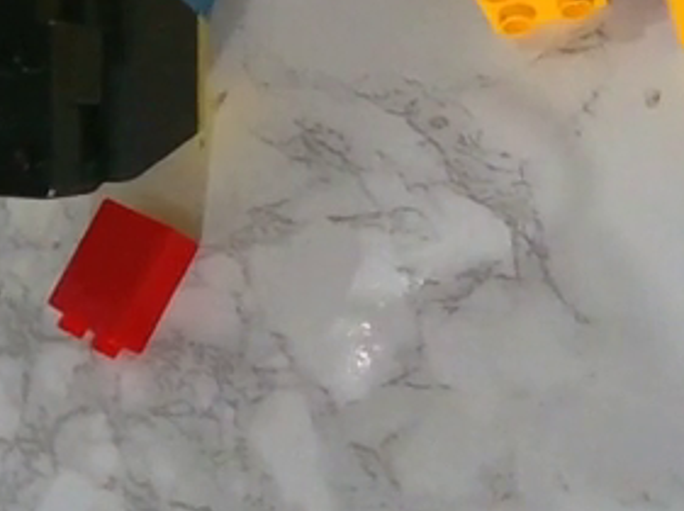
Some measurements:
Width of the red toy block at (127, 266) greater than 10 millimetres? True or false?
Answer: True.
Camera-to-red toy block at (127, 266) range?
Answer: 288 millimetres.
